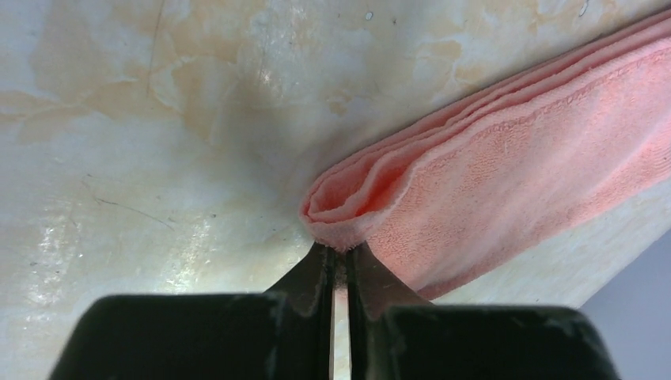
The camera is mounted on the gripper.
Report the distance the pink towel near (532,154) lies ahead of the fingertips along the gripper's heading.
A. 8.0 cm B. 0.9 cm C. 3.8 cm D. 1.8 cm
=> C
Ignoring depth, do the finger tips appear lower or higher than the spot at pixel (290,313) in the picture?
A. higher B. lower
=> A
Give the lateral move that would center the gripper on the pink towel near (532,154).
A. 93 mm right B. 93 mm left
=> A
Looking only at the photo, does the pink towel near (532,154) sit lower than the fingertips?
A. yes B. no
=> B
